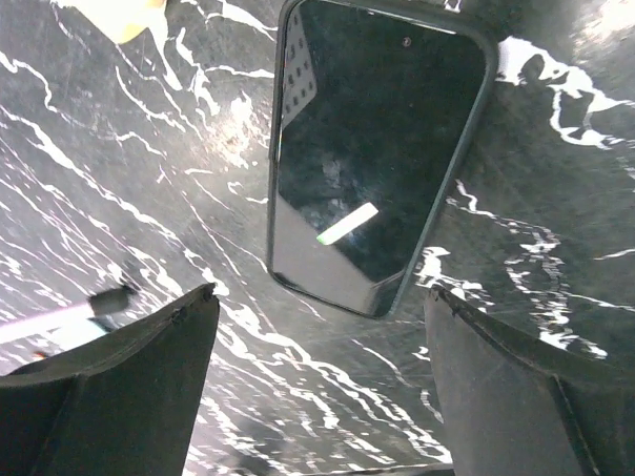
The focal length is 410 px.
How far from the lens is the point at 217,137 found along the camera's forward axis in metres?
0.196

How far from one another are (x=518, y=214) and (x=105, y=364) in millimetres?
155

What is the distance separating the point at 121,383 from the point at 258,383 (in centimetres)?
28.3

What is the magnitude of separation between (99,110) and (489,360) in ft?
0.699

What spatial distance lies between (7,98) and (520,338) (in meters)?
0.275

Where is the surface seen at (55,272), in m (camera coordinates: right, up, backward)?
(-0.218, -0.029, -0.343)

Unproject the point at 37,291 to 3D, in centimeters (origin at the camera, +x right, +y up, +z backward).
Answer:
(-25.8, -4.9, -38.0)

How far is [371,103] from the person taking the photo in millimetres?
151

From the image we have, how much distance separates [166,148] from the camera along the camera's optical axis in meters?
0.212

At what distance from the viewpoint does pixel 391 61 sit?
139mm

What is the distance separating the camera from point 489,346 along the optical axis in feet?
0.293

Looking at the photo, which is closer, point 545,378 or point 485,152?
point 545,378

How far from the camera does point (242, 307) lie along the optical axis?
28.0 cm

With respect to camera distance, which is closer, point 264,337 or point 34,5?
point 34,5

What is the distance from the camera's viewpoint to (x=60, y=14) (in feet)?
0.598

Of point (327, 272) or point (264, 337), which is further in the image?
point (264, 337)

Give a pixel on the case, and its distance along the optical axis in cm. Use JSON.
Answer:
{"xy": [376, 151], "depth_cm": 16.2}

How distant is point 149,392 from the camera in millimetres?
92
